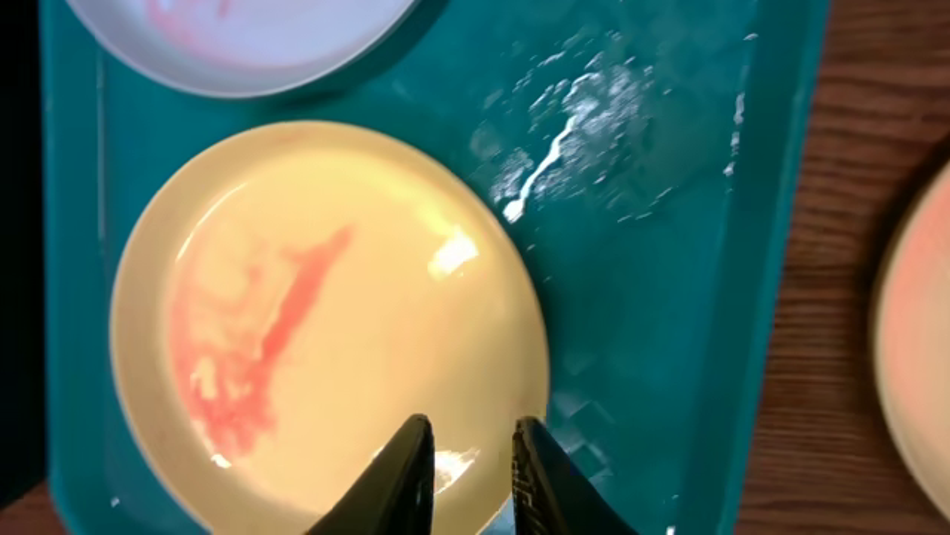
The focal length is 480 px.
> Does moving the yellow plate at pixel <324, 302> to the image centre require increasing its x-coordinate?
yes
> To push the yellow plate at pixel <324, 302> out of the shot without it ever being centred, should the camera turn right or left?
right
